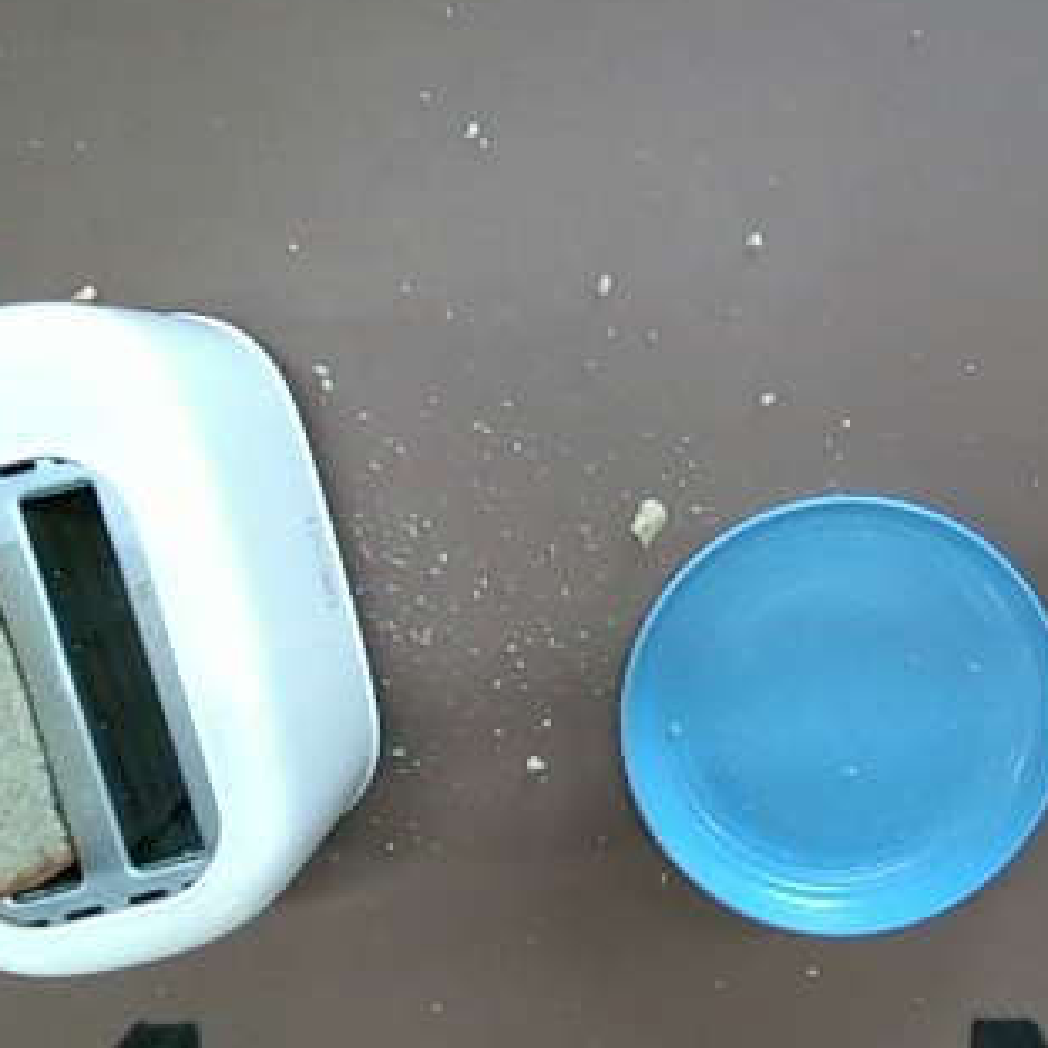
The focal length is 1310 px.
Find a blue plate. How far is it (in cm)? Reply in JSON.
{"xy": [844, 683], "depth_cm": 58.7}
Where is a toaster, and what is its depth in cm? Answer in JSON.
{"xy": [105, 448], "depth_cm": 41.0}
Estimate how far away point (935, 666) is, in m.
0.586
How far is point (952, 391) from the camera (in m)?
0.580
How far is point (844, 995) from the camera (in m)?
0.611
